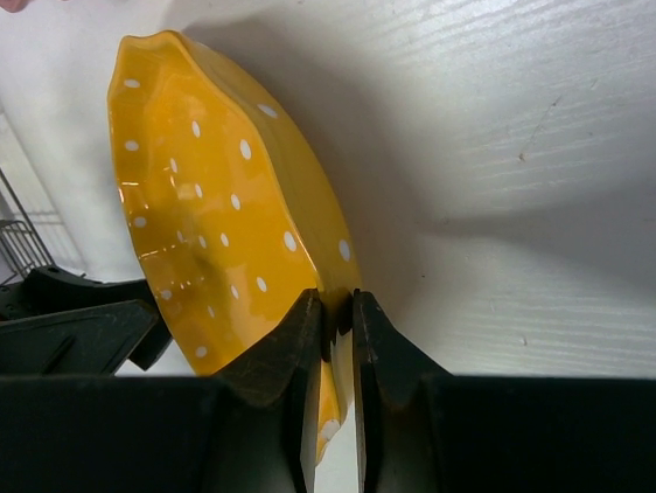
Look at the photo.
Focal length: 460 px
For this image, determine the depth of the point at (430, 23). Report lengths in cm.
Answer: 13.0
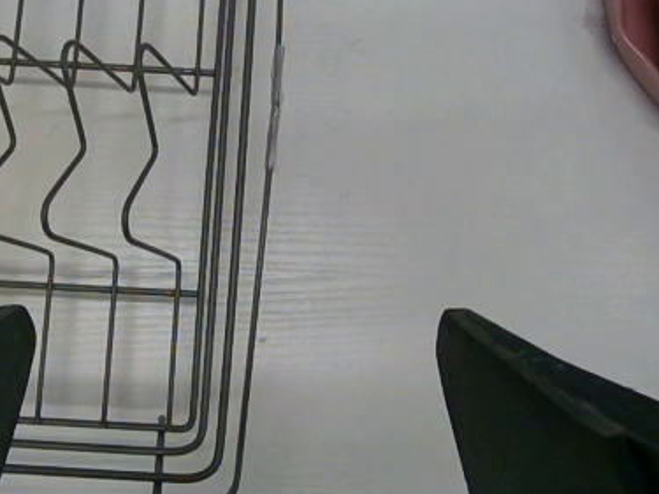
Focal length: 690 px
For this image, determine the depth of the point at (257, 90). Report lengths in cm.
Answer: 35.6
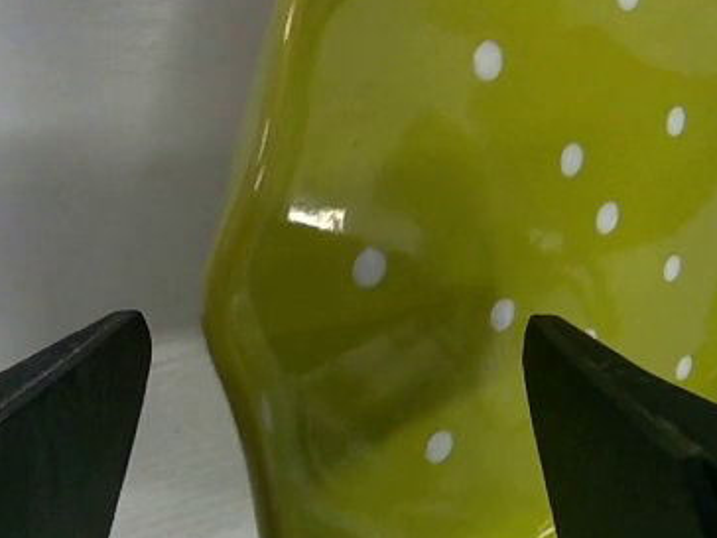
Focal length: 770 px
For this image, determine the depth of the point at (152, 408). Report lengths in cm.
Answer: 18.5
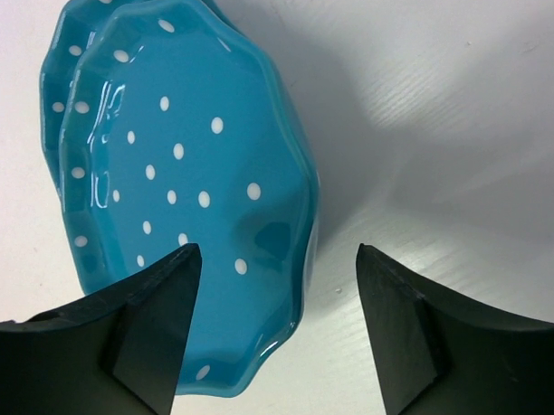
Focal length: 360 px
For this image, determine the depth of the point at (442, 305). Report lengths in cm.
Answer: 8.1
